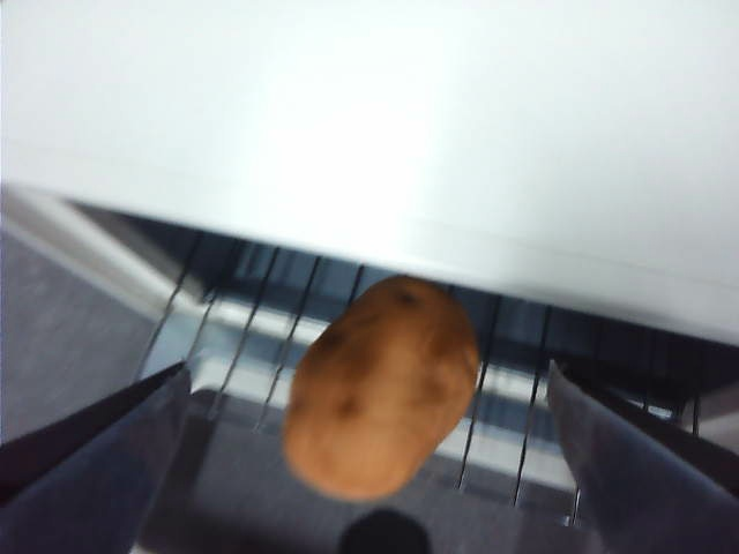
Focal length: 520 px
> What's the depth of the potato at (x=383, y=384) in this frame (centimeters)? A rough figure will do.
17 cm
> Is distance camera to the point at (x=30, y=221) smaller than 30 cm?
Yes
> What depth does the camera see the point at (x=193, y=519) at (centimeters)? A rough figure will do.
30 cm
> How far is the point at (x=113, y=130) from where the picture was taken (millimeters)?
146 mm
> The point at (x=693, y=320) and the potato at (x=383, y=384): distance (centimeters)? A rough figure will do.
9 cm
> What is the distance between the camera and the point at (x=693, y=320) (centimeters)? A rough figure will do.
12 cm
